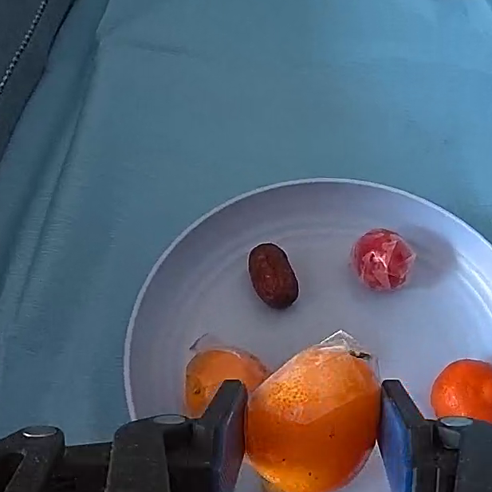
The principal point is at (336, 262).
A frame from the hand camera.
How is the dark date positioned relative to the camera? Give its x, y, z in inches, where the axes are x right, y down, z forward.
(-0.8, 0.4, 11.3)

